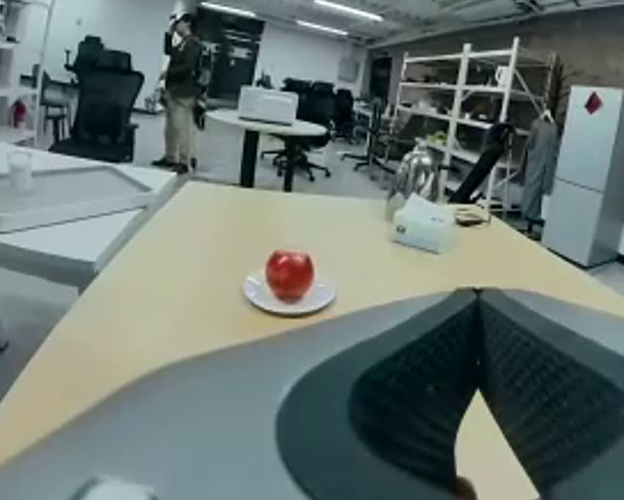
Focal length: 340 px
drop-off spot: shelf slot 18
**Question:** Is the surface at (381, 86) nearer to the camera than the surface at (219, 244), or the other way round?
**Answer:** surface at (219, 244)

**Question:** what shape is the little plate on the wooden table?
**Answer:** the little plate is round.

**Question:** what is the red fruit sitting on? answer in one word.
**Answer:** plate

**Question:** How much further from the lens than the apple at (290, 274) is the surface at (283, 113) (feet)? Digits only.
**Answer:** 7.2

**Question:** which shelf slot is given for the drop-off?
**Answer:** shelf slot 18

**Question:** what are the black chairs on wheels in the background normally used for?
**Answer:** sitting at a desk

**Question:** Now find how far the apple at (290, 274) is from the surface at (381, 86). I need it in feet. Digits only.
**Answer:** 16.6

